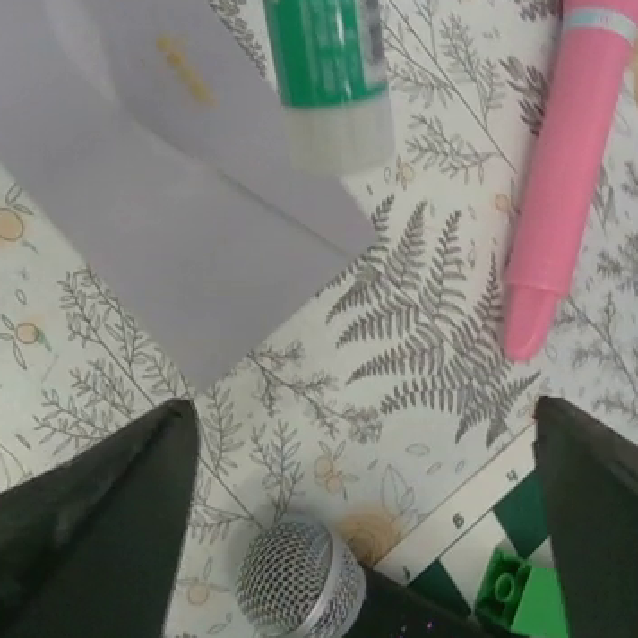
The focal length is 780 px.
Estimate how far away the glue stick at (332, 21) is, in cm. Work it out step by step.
Real size ≈ 1.8 cm
Edge pixels: (269, 31), (379, 14)
Apparent size = √((379 − 269)² + (31 − 14)²) = 111 px
Depth = focal length × real size / apparent size = 780 × 1.8 / 111 = 12.6 cm
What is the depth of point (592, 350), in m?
0.424
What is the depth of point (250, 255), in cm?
34.1
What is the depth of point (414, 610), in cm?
34.1
